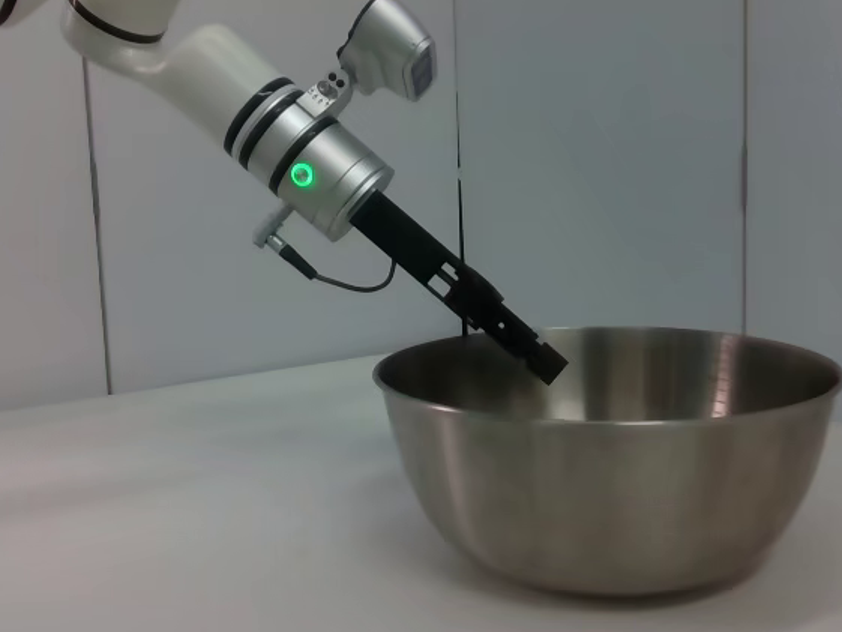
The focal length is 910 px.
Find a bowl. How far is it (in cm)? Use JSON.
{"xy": [649, 473], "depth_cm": 35.9}
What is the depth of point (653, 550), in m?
0.375
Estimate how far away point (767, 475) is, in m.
0.370
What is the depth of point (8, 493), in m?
0.582
